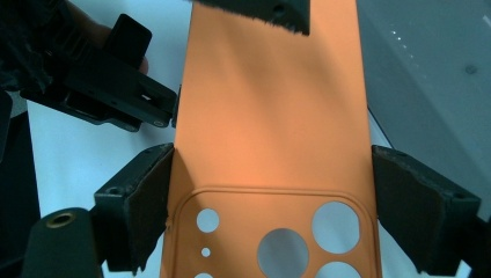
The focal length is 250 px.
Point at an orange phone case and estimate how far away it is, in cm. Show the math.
Location: (273, 154)
Endpoints: (176, 139), (368, 139)
Span in pixels = 368 − 176 = 192 px
Actual span ≈ 6.4 cm
Distance = focal length × actual span / span in pixels = 250 × 6.4 / 192 = 8.3 cm
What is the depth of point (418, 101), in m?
0.176
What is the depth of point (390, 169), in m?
0.075
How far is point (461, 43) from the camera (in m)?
0.189
